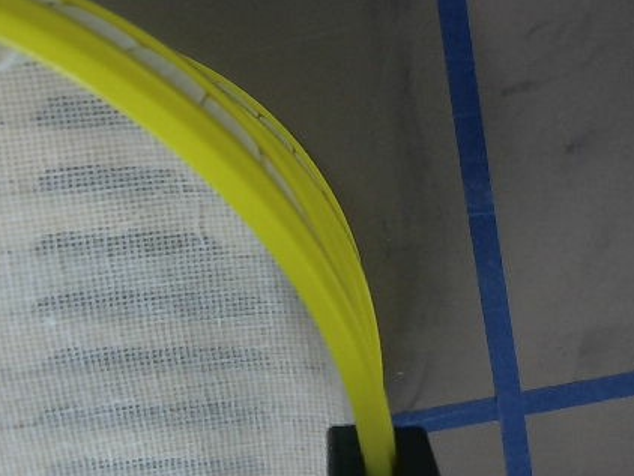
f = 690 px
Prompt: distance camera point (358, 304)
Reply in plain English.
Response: About 15.0 centimetres from the camera.

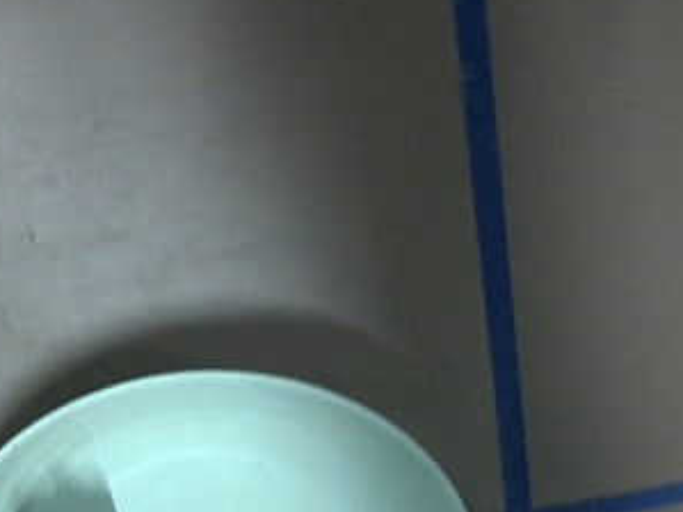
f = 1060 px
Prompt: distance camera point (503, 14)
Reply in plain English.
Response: About 34.4 centimetres from the camera.

